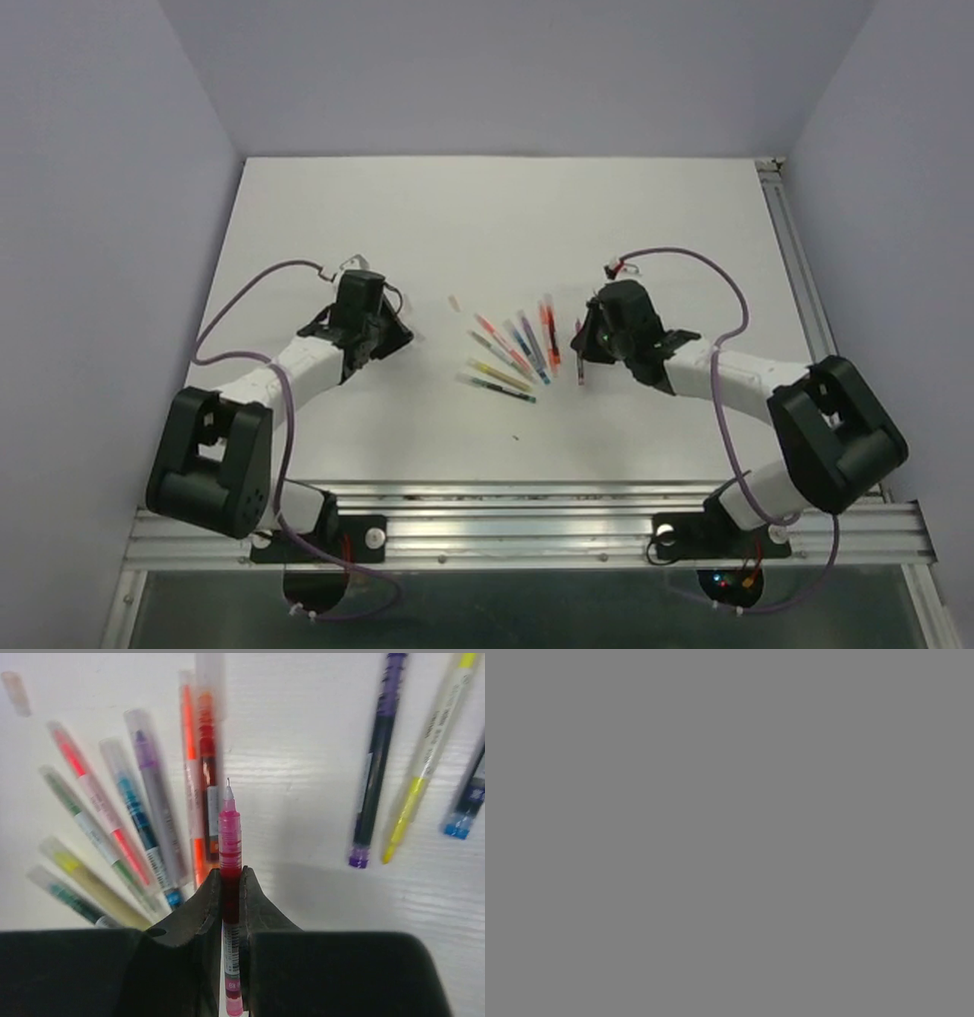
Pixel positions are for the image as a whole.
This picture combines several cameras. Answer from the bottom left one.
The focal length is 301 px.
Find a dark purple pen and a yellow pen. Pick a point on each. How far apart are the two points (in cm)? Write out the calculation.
Dark purple pen: pixel (375, 752), depth ≈ 14.6 cm
Yellow pen: pixel (424, 759), depth ≈ 13.9 cm
Difference in the image plane ≈ 2.1 cm
Depth difference = 14.6 − 13.9 = 0.7 cm
Distance = √(difference in the image plane² + depth difference²) = √(2.1² + 0.7²) = 2.2 cm
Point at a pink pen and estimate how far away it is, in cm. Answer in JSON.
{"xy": [229, 831], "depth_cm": 13.9}
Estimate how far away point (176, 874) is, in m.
0.20
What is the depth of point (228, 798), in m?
0.14
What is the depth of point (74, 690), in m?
0.22
